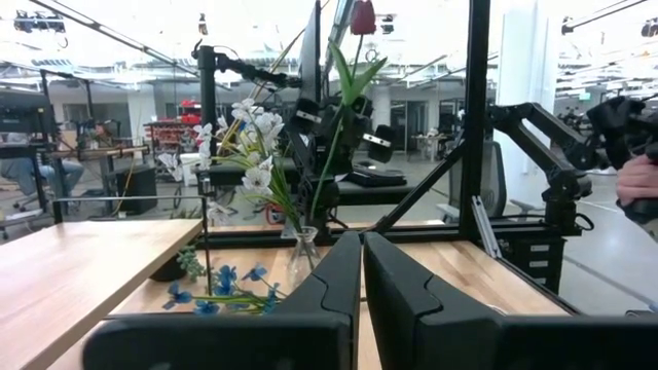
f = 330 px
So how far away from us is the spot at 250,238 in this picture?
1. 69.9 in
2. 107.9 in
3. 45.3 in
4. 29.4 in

4

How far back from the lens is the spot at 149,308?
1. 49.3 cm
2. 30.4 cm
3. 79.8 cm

1

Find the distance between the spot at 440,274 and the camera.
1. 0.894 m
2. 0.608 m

2

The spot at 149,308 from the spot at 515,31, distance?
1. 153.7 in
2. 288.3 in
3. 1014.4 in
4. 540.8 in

1

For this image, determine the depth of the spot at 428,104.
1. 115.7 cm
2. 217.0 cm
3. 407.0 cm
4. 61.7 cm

3

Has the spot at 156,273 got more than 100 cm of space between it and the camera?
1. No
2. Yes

1

